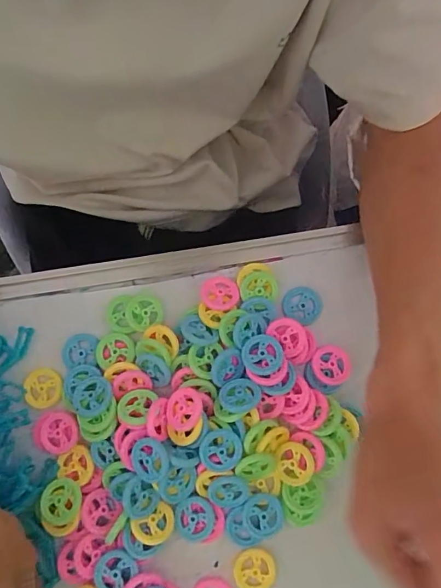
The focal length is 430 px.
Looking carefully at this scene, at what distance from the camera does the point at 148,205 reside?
43.1cm

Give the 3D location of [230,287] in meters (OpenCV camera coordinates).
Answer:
(0.008, -0.005, 0.341)

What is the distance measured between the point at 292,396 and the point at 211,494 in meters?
0.091

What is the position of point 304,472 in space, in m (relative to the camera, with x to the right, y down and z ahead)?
(0.060, 0.126, 0.309)

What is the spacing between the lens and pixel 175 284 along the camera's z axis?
0.347 metres

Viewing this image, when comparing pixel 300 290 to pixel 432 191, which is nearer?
pixel 432 191

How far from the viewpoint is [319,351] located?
330 millimetres

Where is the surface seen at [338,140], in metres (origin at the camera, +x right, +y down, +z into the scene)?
(0.144, -0.187, 0.530)

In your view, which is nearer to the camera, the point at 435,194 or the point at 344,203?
the point at 435,194

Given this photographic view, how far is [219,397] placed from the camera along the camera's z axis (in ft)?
1.035

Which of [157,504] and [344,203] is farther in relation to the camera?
[344,203]

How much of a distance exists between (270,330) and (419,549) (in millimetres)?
168

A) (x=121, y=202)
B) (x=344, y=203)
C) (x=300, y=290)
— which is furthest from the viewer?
(x=344, y=203)

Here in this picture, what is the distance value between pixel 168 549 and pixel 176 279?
7.78 inches

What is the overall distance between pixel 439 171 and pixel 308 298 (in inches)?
5.06

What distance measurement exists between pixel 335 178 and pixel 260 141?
0.144 meters

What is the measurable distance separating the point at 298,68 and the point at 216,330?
20.7 cm

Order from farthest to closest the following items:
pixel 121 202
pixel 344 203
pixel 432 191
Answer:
1. pixel 344 203
2. pixel 121 202
3. pixel 432 191

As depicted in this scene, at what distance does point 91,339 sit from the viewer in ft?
1.118

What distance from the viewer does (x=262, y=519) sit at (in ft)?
1.016

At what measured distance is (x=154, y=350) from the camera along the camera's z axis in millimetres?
322

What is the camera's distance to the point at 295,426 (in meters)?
0.317

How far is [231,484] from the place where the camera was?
309 millimetres
